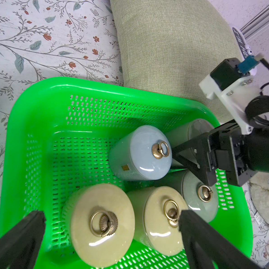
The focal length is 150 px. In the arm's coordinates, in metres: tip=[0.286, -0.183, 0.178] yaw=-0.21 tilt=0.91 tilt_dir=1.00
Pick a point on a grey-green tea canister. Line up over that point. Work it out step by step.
Grey-green tea canister: pixel (197, 128)
Spot straight below the gripper: (86, 208)
Error right in the picture: about 0.177 m
Error up in the picture: about 0.110 m
Picture right, in the arm's axes = (cos(yaw), sin(yaw)) = (cos(-0.21), sin(-0.21)) = (0.978, -0.208)
Picture up, in the arm's axes = (-sin(yaw), cos(yaw)) = (0.208, 0.978)
Move = error right * picture right + error up * picture up = 0.177 * (0.978, -0.208) + 0.110 * (0.208, 0.978) = (0.196, 0.071) m
New position = tip + move = (0.286, -0.183) + (0.196, 0.071) = (0.482, -0.112) m
Length of the move = sqrt(0.196^2 + 0.071^2) = 0.208 m
Lined up before moving (within 0.02 m)? 0.208 >= 0.02, so no
